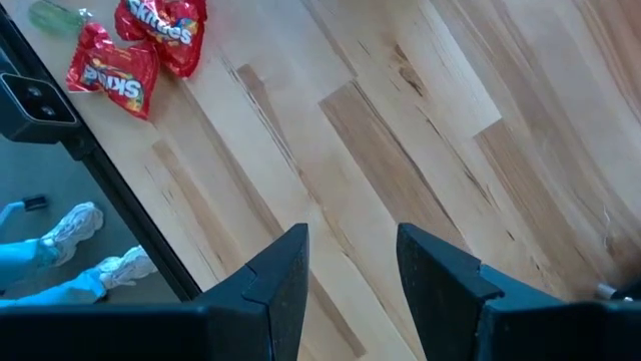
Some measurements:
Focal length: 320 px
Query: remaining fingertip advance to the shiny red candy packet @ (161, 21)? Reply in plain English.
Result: Projected onto the approach axis, the distance from the fingertips to the shiny red candy packet @ (161, 21) comes to 19.3 cm.
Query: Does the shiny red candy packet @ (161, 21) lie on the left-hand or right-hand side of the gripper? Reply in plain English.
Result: To reach the shiny red candy packet @ (161, 21), the hand has to go left.
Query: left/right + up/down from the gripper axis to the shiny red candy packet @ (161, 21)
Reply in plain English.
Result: The in-plane displacement from the gripper axis to the shiny red candy packet @ (161, 21) amounts to 14.6 cm to the left and 8.5 cm up.
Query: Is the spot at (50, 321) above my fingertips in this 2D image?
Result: No.
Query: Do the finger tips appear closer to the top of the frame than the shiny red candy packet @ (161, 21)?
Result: No.
